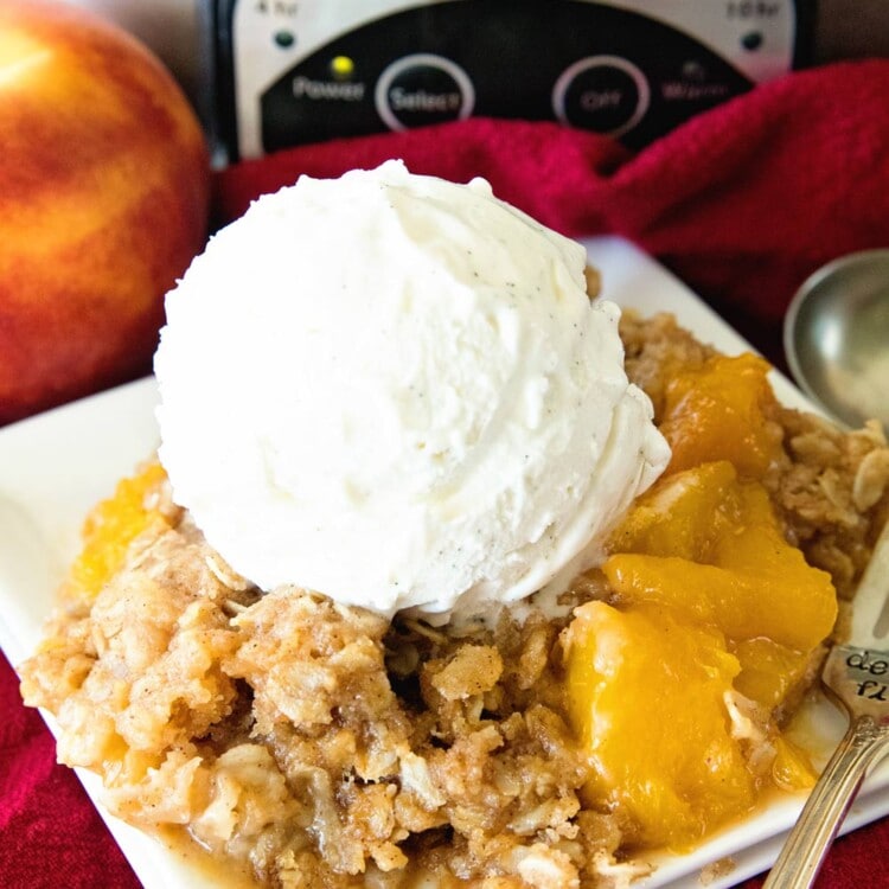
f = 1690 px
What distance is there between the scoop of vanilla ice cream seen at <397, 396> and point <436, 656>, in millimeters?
38
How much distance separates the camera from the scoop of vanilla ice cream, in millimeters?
199
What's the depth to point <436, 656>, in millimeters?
217
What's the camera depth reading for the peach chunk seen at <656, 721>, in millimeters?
205
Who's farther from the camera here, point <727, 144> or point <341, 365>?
point <727, 144>
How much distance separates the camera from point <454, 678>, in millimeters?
209
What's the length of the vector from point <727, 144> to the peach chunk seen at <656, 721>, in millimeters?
131
